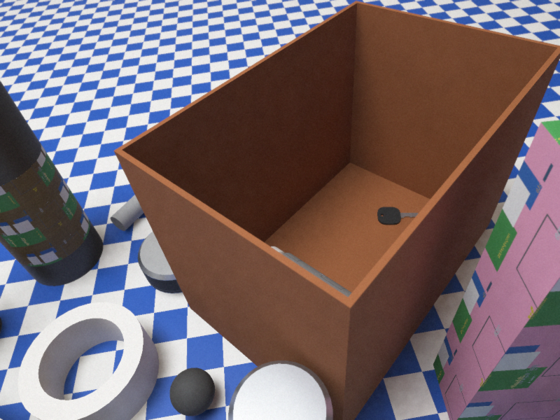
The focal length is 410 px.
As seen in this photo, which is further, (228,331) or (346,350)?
(228,331)

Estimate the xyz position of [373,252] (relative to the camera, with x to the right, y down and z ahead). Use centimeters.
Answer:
(10.8, 4.9, 47.8)

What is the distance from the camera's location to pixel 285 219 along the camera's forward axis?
51.7cm

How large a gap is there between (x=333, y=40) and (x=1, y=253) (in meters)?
0.485

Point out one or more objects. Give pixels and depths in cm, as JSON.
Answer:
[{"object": "key", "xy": [392, 215], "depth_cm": 50.9}, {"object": "ball", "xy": [192, 391], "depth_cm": 35.3}]

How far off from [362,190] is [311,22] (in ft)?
1.778

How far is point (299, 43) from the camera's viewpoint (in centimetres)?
38.7

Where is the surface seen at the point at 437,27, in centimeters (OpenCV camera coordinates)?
(14.8, -17.1, 38.8)

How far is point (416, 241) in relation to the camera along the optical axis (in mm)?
236

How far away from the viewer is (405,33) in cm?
41.4

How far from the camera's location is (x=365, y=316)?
22.2cm

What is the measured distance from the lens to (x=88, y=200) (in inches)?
23.06

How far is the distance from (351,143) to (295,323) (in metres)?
0.357

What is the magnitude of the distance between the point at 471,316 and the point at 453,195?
91 millimetres

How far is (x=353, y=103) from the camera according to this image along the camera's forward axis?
1.694 feet

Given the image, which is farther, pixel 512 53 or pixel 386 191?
pixel 386 191

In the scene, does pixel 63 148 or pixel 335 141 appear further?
pixel 63 148

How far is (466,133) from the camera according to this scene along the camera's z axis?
435mm
